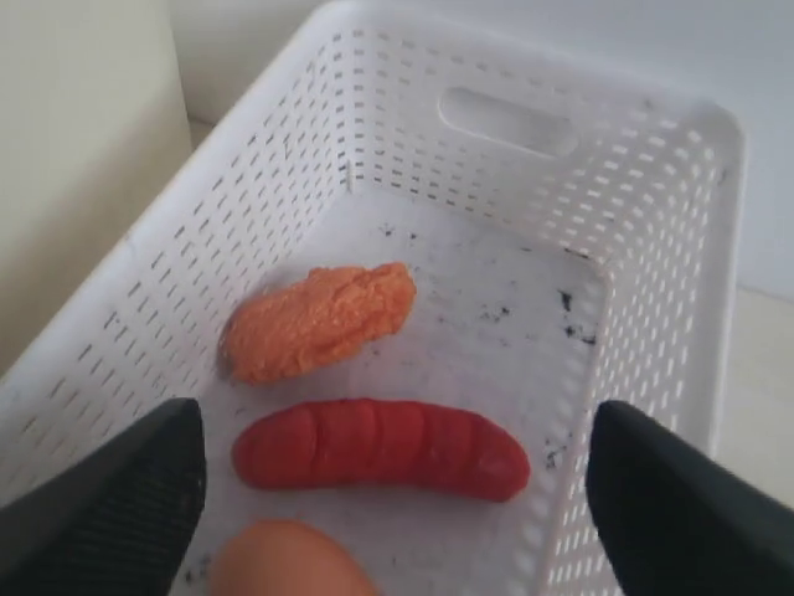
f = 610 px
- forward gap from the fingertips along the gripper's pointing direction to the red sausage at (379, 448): 0.06 m
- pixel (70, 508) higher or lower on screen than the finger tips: lower
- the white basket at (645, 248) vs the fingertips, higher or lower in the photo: higher
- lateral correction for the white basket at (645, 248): right
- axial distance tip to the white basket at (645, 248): 0.12 m
